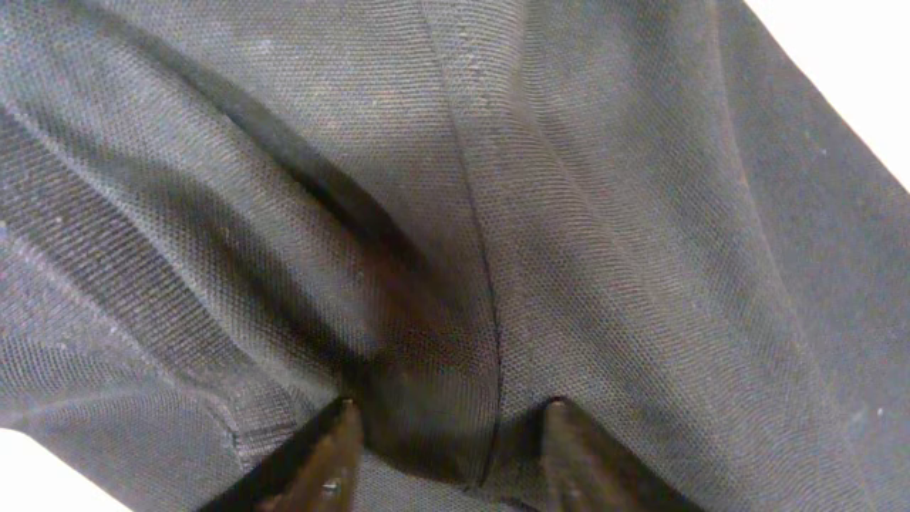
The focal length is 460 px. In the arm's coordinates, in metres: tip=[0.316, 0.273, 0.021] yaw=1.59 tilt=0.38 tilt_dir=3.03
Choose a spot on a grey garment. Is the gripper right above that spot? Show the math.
Grey garment: pixel (457, 211)
Spot straight below the gripper: (449, 418)
Offset right in the picture ~ 0.001 m
Offset up in the picture ~ 0.044 m
Picture right, in the arm's axes = (cos(yaw), sin(yaw)) = (cos(1.59), sin(1.59)) = (-0.019, 1.000)
Picture up, in the arm's axes = (-sin(yaw), cos(yaw)) = (-1.000, -0.019)
Move = offset right * picture right + offset up * picture up = 0.001 * (-0.019, 1.000) + 0.044 * (-1.000, -0.019) = (-0.044, 0.000) m
Target = tip + move = (0.316, 0.273) + (-0.044, 0.000) = (0.272, 0.273) m
Length of the move = sqrt((-0.044)**2 + 0.000**2) = 0.044 m
Lined up (within 0.02 m)? 0.044 >= 0.02, so no
